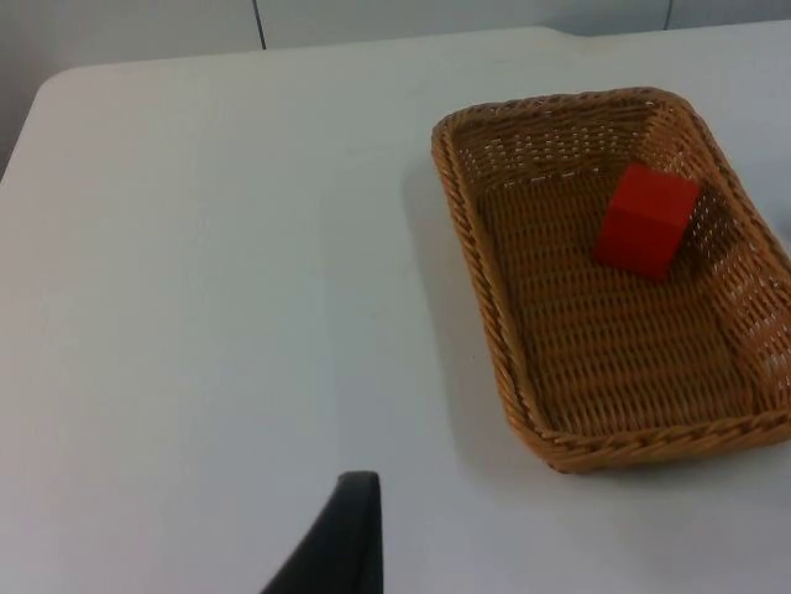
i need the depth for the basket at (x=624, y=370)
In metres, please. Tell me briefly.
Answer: The distance between the lens and the basket at (x=624, y=370) is 0.479 m.
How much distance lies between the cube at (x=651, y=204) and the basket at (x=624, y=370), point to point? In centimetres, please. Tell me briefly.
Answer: As the crow flies, the cube at (x=651, y=204) to the basket at (x=624, y=370) is 11.0 cm.
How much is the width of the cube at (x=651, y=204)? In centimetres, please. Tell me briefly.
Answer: Measured across, the cube at (x=651, y=204) comes to 4.9 cm.
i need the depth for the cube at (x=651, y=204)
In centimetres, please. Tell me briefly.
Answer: Seen from the camera, the cube at (x=651, y=204) lies at a depth of 49.6 cm.
